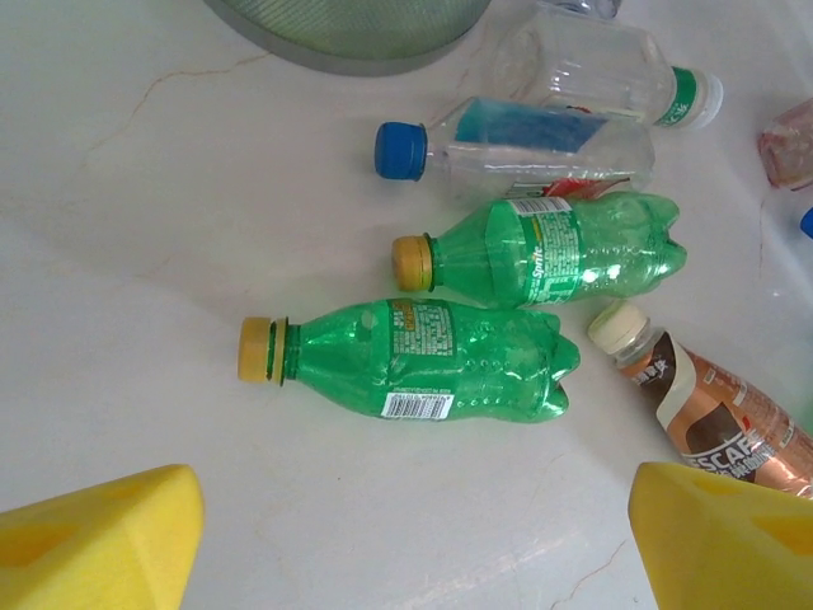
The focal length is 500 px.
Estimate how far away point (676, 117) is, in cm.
33.5
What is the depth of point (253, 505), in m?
0.242
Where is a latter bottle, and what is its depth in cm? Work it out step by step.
Position in the image: (727, 428)
Edge pixels: (677, 447), (727, 373)
Size in pixels = √((727 - 677)² + (447 - 373)²) = 89 px
Real size ≈ 5.1 cm
Depth = focal length × real size / size in pixels = 500 × 5.1 / 89 = 28.7 cm
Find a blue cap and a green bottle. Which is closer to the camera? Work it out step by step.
Blue cap: at (399, 140), depth ≈ 26.2 cm
Green bottle: at (399, 359), depth ≈ 21.6 cm
Compare the depths: 21.6 < 26.2
Closer to the camera: green bottle
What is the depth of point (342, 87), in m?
0.304
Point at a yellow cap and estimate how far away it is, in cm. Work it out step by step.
Position in the image: (410, 250)
Edge pixels: (412, 237), (412, 290)
Size in pixels = 290 - 237 = 53 px
Real size ≈ 2.8 cm
Depth = focal length × real size / size in pixels = 500 × 2.8 / 53 = 26.4 cm
